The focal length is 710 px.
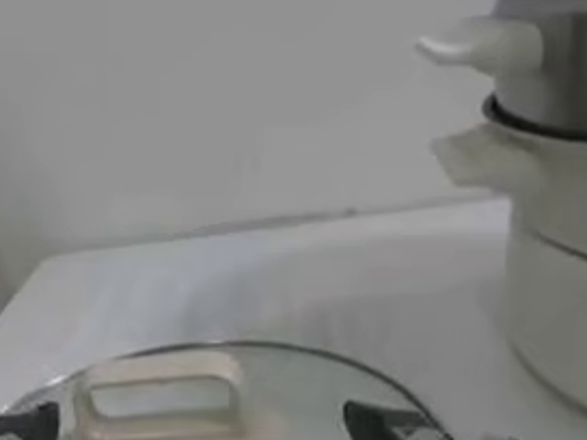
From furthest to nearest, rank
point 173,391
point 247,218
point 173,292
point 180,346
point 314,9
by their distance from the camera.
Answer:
1. point 247,218
2. point 314,9
3. point 173,292
4. point 180,346
5. point 173,391

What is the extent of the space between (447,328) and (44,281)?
14.58 inches

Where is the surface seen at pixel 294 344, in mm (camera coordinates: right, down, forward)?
(-1, 84, 487)

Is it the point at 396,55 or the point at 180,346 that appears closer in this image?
the point at 180,346

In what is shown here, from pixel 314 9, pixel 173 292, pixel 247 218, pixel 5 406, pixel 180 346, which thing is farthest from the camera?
pixel 247 218

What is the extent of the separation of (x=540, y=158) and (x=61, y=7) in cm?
48.7

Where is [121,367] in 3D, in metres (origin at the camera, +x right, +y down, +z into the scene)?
(-0.084, 0.072, 0.336)

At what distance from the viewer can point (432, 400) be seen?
16.28 inches

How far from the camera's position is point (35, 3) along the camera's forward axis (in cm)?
66.4

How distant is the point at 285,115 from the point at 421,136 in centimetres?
13.2

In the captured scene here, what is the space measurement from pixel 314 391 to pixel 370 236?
0.268m

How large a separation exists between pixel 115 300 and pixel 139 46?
0.255 meters

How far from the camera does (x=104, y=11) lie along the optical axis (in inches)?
26.35

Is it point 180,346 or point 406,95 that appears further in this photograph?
point 406,95

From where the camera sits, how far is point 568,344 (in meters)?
0.375

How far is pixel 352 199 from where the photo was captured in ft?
2.415

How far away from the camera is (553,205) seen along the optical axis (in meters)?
0.366

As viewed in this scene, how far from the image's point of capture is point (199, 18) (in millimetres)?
677

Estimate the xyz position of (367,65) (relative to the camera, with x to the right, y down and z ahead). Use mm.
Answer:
(66, -145, 698)

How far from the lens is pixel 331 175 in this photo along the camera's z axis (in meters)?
0.729

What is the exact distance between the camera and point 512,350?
1.503 feet

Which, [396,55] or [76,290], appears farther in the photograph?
[396,55]

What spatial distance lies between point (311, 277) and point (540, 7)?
1.010 feet
